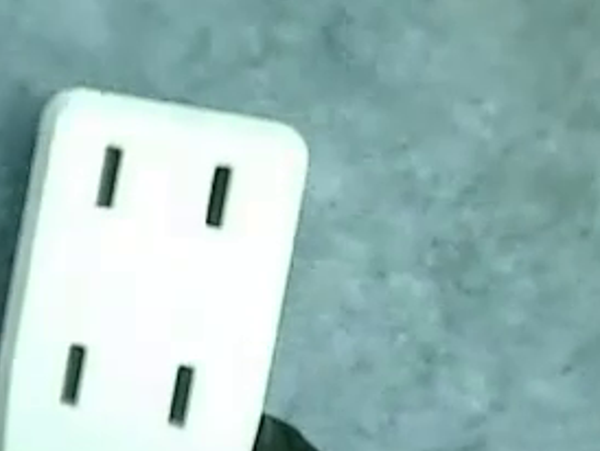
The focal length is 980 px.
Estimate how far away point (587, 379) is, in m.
0.15
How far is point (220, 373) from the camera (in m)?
0.11
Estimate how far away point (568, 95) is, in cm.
13.1
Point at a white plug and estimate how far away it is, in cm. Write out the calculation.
Pixel: (163, 206)
Edges: (5, 324), (268, 372)
Span in the image = √((268 − 5)² + (372 − 324)²) = 267 px
Physical span ≈ 3.1 cm
Distance = focal length × physical span / span in the image = 980 × 3.1 / 267 = 11.4 cm
